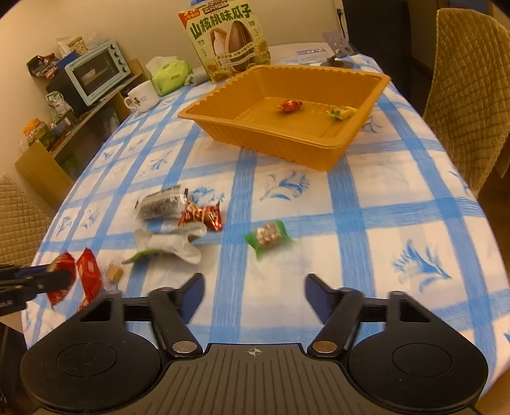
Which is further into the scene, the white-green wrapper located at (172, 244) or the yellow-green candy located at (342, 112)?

the yellow-green candy

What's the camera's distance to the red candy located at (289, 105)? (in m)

0.362 metres

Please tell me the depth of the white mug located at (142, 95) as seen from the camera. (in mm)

605 millimetres

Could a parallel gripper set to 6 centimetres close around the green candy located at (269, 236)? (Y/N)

Y

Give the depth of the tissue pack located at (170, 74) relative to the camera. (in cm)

66.4 centimetres

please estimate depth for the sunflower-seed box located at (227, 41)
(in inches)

20.2 inches

